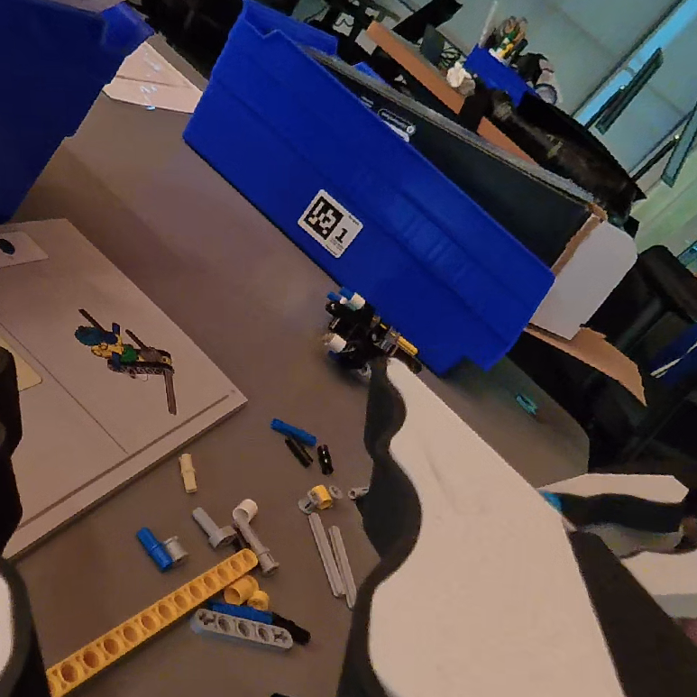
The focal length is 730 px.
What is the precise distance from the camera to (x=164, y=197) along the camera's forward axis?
1.488 ft

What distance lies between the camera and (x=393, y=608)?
0.079 m

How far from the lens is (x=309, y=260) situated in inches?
21.69

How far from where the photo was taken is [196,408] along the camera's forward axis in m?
0.300

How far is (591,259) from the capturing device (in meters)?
0.555

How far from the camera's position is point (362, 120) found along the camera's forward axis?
510mm

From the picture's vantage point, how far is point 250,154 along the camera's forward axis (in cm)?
54.4

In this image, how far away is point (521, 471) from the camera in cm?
52.6

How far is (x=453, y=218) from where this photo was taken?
0.509 m
